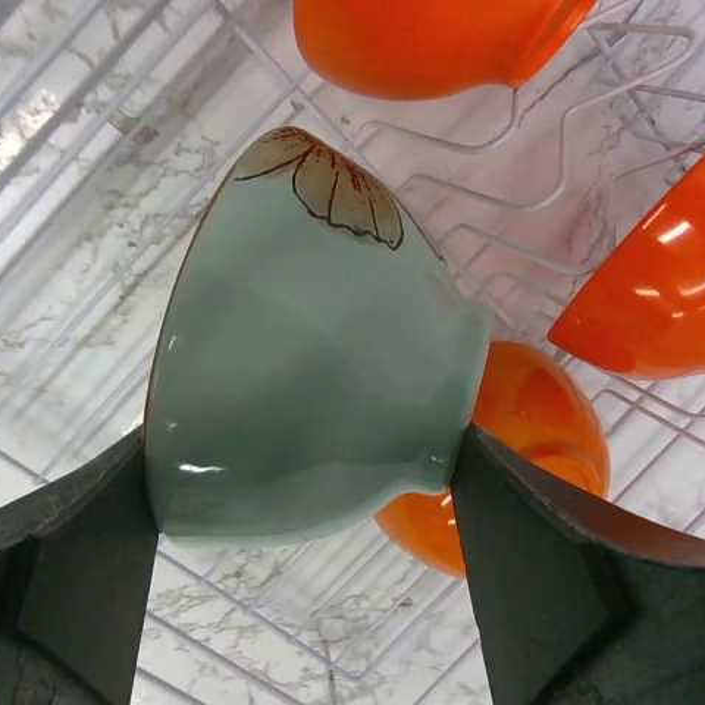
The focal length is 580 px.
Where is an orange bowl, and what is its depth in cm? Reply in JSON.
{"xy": [398, 50], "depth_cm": 16.0}
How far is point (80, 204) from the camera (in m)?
0.24
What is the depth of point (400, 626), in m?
0.33
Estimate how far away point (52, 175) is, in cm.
23.3
